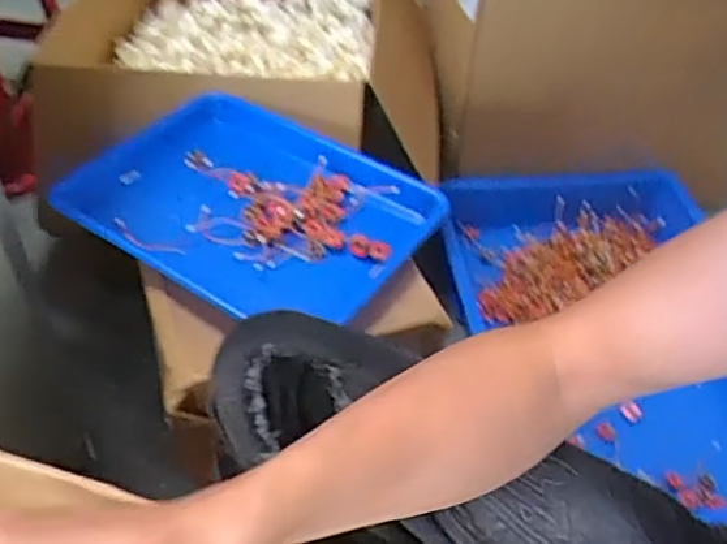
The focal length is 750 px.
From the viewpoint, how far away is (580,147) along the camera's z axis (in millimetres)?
1188

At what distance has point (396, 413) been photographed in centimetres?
37.1

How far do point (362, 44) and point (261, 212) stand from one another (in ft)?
1.963

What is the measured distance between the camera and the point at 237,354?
0.443 metres

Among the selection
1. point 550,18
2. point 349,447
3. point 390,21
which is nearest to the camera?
point 349,447

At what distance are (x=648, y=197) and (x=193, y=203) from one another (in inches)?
31.00

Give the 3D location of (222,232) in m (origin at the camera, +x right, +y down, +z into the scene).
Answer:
(-0.138, -0.039, 0.735)

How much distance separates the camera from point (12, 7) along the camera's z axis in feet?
6.117

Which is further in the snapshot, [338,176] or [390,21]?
[390,21]

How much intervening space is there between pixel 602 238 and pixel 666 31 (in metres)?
0.309

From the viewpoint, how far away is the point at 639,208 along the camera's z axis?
1.230 metres

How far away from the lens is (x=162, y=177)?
2.614ft

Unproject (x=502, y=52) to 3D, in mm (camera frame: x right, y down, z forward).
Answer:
(196, -310, 1060)

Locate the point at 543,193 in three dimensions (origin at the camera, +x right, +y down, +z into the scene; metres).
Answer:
(0.292, -0.127, 1.214)

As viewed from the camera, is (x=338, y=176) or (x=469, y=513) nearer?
(x=469, y=513)

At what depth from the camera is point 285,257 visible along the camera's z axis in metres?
0.722

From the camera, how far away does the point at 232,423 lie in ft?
1.410

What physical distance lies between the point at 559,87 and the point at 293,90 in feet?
1.468

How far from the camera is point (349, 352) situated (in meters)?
0.445

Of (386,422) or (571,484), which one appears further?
(571,484)

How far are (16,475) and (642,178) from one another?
105.2 centimetres

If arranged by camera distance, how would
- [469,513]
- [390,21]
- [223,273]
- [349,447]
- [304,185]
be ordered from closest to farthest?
1. [349,447]
2. [469,513]
3. [223,273]
4. [304,185]
5. [390,21]

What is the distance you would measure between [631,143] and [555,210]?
0.155 meters
